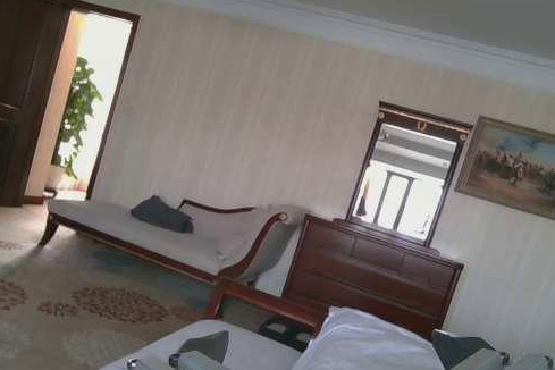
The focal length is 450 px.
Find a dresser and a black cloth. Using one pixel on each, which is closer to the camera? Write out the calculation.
Dresser: pixel (346, 266), depth ~ 321.7 cm
Black cloth: pixel (152, 211), depth ~ 361.2 cm
Comparison: 321.7 < 361.2
Closer: dresser
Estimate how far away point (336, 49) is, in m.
3.631
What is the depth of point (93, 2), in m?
4.046
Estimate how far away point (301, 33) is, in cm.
368.2
